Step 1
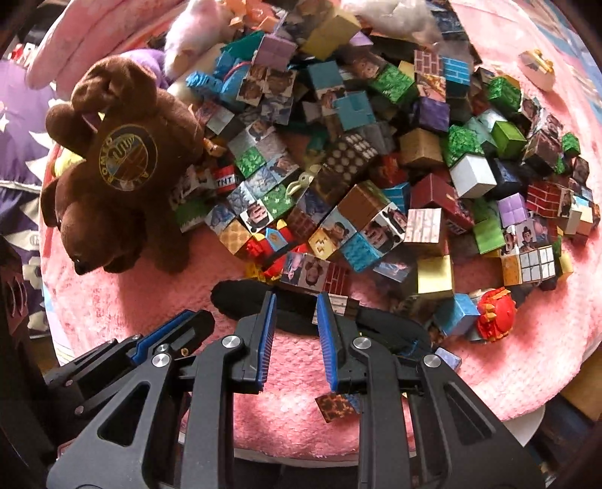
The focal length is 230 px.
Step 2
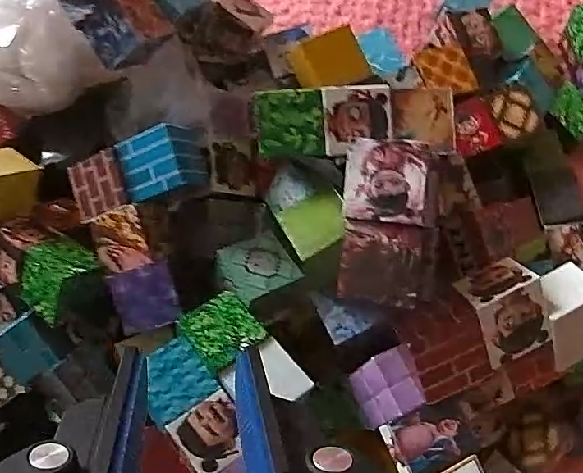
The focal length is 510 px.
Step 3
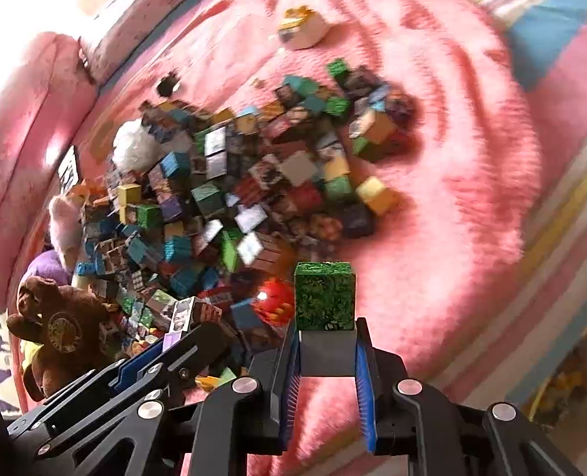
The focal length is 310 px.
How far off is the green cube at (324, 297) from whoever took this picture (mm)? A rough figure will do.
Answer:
About 108mm
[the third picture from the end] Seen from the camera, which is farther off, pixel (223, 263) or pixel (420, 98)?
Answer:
Pixel (223, 263)
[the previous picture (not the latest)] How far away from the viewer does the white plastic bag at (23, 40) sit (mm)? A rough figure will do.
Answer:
About 161mm
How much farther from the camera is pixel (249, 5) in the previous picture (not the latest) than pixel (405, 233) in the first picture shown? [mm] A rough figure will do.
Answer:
74mm
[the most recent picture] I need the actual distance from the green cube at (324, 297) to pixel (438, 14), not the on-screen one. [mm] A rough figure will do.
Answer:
About 364mm
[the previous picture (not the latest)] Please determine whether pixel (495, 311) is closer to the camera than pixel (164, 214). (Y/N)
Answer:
Y
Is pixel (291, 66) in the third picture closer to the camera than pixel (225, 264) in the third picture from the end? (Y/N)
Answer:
N
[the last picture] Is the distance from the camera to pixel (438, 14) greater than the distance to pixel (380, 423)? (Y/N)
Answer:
Y
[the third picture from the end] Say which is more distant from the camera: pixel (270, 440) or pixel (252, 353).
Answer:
Pixel (270, 440)
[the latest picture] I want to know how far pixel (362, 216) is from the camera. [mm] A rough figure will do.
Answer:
About 238mm
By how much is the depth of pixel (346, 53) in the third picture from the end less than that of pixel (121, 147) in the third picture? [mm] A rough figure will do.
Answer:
194mm
